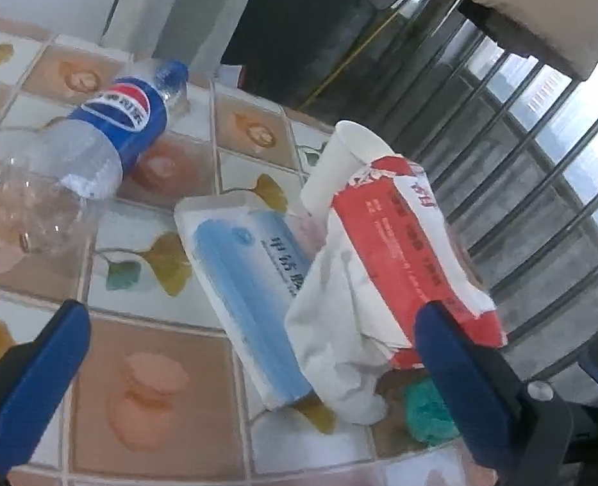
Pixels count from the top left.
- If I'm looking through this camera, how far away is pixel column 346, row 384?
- Its depth is about 22.8 centimeters.
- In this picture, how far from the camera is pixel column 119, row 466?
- It's about 16.8 centimeters away.
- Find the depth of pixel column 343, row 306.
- Its depth is about 22.3 centimeters.
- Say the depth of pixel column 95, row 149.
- Estimated at 20.7 centimeters.
